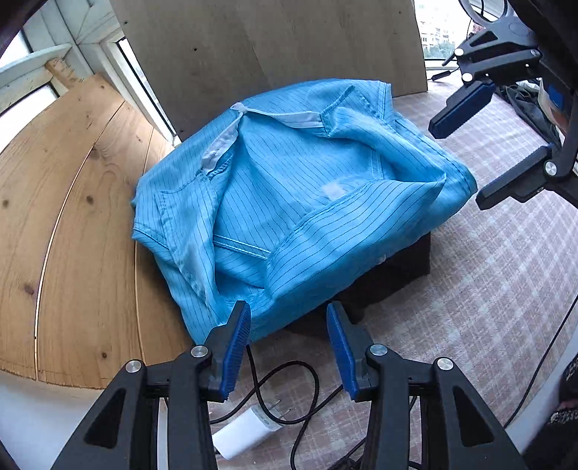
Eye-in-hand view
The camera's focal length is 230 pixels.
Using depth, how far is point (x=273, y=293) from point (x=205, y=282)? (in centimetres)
Estimated: 5.4 cm.
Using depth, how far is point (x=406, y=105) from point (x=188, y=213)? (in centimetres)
Estimated: 46.7 cm.
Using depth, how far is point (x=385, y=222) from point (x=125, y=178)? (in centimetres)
Estimated: 29.5 cm.
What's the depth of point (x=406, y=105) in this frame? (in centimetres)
Roughly 38.5 cm from the viewpoint.
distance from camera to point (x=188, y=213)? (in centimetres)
Its depth is about 18.8 cm.
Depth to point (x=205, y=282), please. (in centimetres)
Looks like 15.8 cm.
